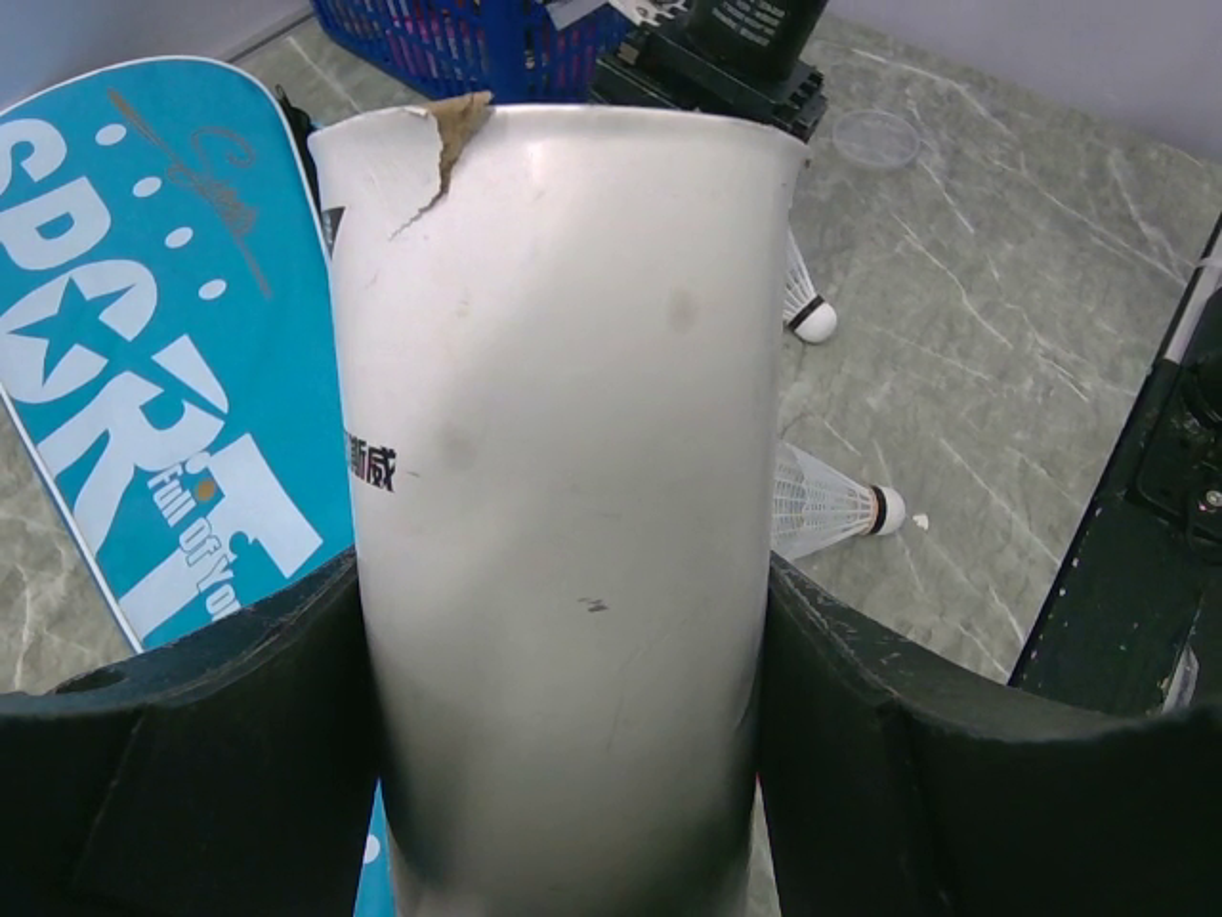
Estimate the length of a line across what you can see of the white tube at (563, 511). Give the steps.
Real size ≈ 5.4 cm
Edge pixels: (356, 511), (768, 511)
Apparent size = 768 − 356 = 412 px
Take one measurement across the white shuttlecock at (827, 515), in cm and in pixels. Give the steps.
Real size ≈ 4.7 cm
Edge pixels: (811, 553), (844, 476)
Apparent size = √((844 − 811)² + (553 − 476)²) = 84 px
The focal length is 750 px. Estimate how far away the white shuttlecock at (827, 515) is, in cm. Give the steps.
Depth = focal length × real size / apparent size = 750 × 4.7 / 84 = 42.0 cm
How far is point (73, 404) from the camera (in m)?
0.406
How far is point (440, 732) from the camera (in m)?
0.095
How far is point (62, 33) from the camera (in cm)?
53.5
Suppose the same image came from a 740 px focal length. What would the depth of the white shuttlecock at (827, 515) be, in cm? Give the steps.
Depth = focal length × real size / apparent size = 740 × 4.7 / 84 = 41.4 cm
